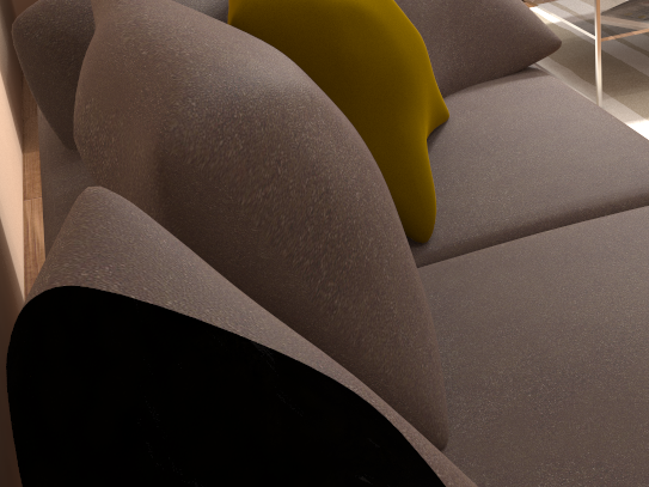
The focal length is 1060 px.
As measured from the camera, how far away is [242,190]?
125 centimetres

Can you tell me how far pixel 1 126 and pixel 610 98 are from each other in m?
2.16

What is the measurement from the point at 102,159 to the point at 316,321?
0.34m

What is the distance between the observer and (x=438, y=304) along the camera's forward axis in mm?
1763

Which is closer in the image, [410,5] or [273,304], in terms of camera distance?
[273,304]

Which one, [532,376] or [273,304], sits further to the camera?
[532,376]

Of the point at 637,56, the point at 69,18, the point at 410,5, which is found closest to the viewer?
the point at 69,18

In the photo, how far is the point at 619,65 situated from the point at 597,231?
8.08 ft

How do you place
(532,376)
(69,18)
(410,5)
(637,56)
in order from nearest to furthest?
1. (532,376)
2. (69,18)
3. (410,5)
4. (637,56)

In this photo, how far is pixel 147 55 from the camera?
1.34m

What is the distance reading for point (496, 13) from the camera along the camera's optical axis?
104 inches

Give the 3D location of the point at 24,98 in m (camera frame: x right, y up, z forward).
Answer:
(-1.32, 0.64, 4.70)

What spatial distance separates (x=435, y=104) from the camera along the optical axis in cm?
224

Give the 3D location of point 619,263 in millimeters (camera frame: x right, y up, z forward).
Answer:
(498, -34, 1771)

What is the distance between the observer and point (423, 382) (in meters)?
1.44

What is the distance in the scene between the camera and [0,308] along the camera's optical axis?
2.58 metres

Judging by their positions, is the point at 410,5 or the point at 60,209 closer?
the point at 60,209

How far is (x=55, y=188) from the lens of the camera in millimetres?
1883

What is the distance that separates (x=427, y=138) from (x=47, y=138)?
30.2 inches

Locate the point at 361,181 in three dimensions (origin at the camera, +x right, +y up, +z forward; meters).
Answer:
(0.05, 0.09, 1.48)

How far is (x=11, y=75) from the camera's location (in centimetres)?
443

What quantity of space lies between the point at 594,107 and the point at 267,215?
137 cm

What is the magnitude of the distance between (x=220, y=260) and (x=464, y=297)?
24.3 inches
